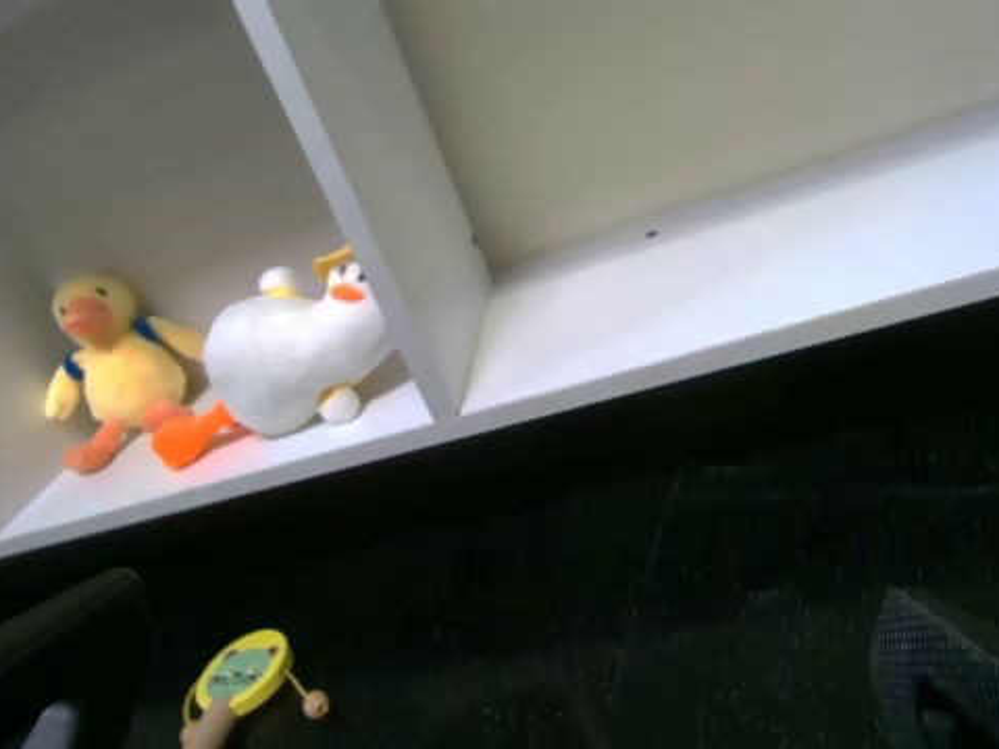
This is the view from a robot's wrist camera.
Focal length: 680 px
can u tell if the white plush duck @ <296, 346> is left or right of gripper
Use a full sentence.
Aligning the TCP with the white plush duck @ <296, 346> requires a shift to the left.

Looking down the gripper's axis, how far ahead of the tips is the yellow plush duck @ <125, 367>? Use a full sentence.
To be level with the yellow plush duck @ <125, 367>, the gripper must still advance 32.7 centimetres.

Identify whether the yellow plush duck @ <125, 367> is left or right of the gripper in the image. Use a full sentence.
Measured against the claw, the yellow plush duck @ <125, 367> lies left.

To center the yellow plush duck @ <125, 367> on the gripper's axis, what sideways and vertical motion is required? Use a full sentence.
Aligning the claw with the yellow plush duck @ <125, 367> in the gripper's own frame takes 23.8 centimetres to the left and 12.9 centimetres down.

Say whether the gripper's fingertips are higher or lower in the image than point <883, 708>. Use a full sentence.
In the image, the gripper's fingertips appear higher than point <883, 708>.

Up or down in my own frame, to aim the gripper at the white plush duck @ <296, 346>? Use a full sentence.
In the gripper's own frame, the vertical direction toward the white plush duck @ <296, 346> is down.

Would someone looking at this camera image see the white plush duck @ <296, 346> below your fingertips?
No.

